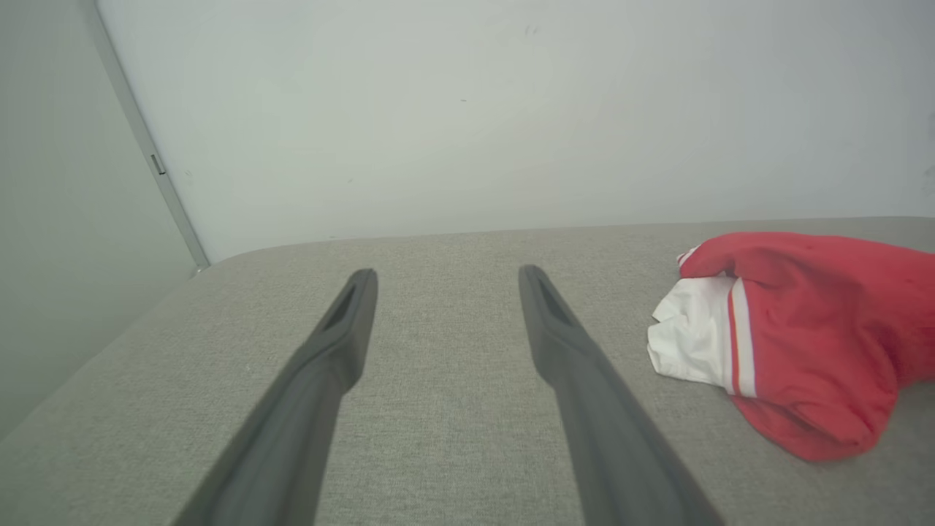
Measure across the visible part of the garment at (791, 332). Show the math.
Physical size ≈ 13.4 cm
Edges: (791, 234), (791, 452)
Apparent size = 452 - 234 = 218 px
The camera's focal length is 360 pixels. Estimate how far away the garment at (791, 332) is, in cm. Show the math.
Depth = focal length × physical size / apparent size = 360 × 13.4 / 218 = 22.1 cm
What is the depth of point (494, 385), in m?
0.251
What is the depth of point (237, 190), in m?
0.659
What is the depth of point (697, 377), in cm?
24.0
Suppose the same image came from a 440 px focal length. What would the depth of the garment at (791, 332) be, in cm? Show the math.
Depth = focal length × physical size / apparent size = 440 × 13.4 / 218 = 27.0 cm
